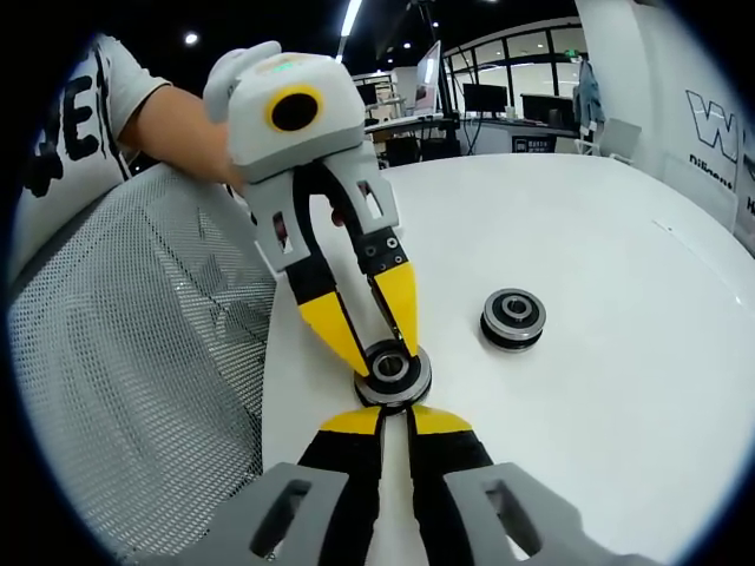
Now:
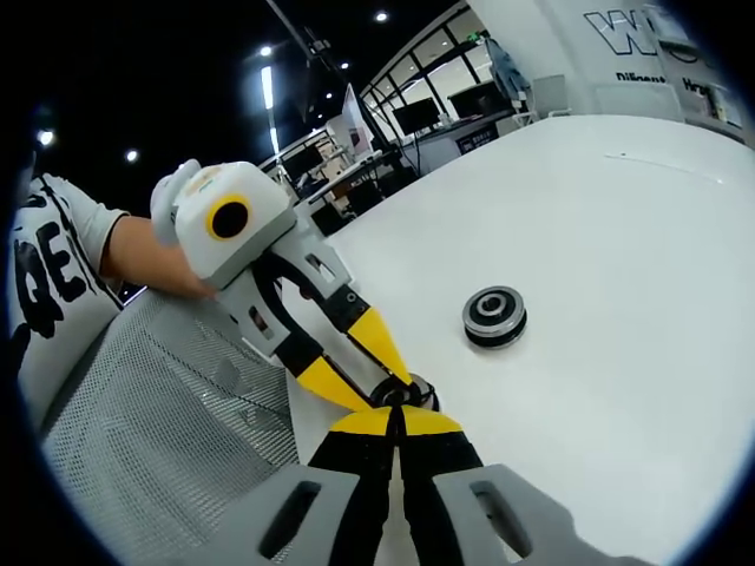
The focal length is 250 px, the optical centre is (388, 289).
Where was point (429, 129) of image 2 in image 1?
[491, 115]
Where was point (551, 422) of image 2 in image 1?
[533, 443]
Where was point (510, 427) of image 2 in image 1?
[495, 433]
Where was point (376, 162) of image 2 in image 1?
[434, 123]
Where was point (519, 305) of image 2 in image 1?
[541, 320]
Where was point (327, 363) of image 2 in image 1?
[338, 301]
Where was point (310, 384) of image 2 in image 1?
[311, 318]
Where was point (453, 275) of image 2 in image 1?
[481, 261]
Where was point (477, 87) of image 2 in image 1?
[553, 98]
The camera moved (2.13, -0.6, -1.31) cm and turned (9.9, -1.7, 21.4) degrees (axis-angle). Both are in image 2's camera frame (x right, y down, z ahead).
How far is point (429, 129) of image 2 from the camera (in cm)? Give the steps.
Match in image 1: (491, 115)
Lens distortion: too large to triangulate
Estimated depth ≈ 224.3 cm
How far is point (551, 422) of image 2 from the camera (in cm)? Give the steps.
Match in image 1: (533, 443)
Lens distortion: too large to triangulate
Estimated depth ≈ 9.0 cm
